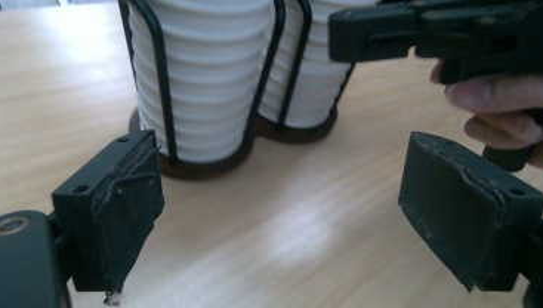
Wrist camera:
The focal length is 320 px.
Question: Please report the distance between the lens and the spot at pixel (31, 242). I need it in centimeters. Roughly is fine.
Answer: 6 centimeters

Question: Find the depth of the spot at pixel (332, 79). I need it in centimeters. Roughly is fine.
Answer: 27 centimeters

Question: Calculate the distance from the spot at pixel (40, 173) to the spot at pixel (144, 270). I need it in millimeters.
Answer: 109 millimeters

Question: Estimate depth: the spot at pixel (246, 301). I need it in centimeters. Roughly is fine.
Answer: 20 centimeters

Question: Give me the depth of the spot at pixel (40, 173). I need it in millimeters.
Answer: 225 millimeters

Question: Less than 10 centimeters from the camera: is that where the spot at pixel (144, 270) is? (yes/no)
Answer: No

